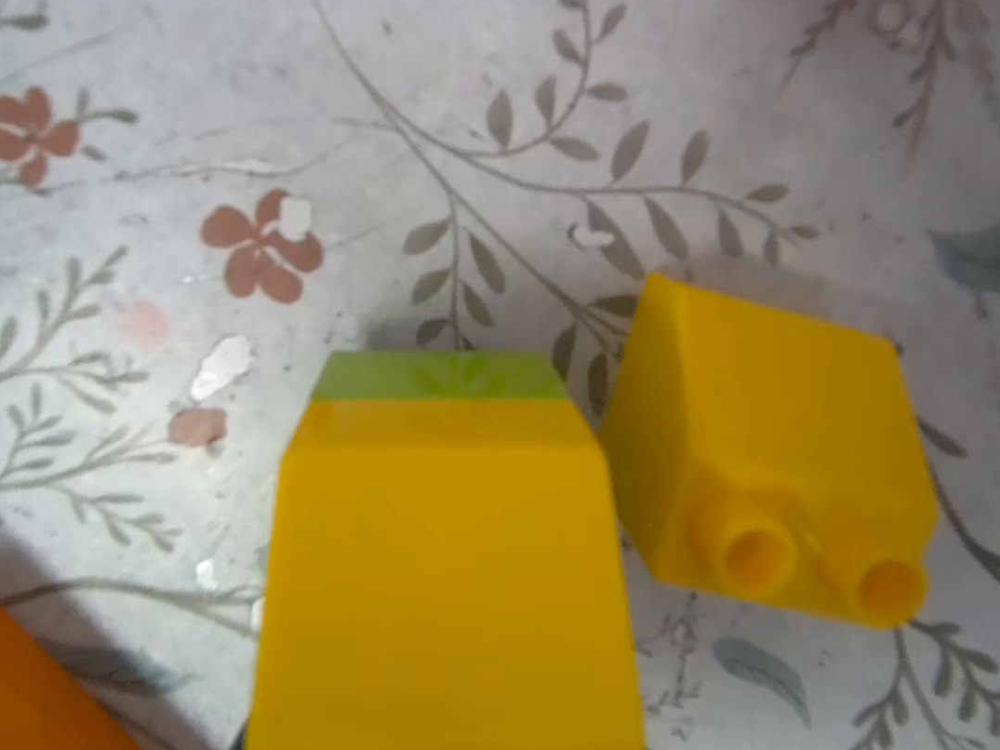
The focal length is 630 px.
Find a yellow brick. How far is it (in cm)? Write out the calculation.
Position in the image: (758, 432)
Edge pixels: (739, 598), (816, 319)
Size in pixels = √((816 − 739)² + (598 − 319)²) = 289 px
True size ≈ 3.7 cm
Distance = focal length × true size / size in pixels = 630 × 3.7 / 289 = 8.1 cm
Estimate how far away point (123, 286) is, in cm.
9.5
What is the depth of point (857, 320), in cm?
9.8
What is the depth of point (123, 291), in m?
0.095
